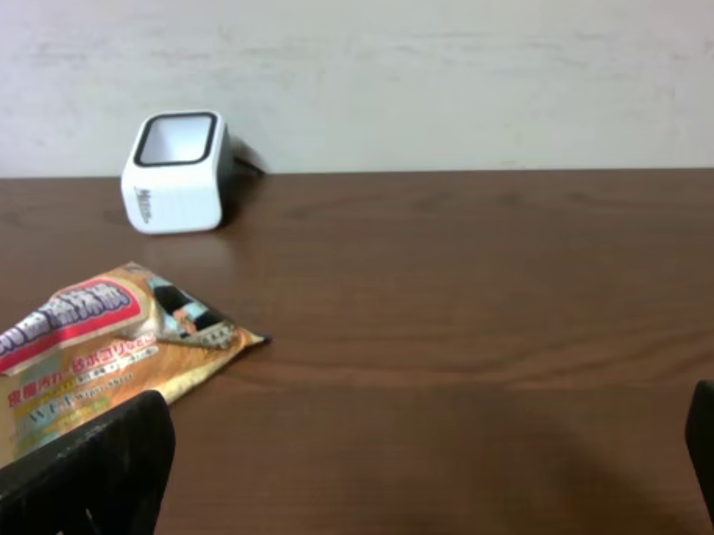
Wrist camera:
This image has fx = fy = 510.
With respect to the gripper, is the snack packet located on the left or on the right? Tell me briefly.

The snack packet? left.

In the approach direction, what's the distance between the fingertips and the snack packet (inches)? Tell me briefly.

6.9 in from the fingertips.

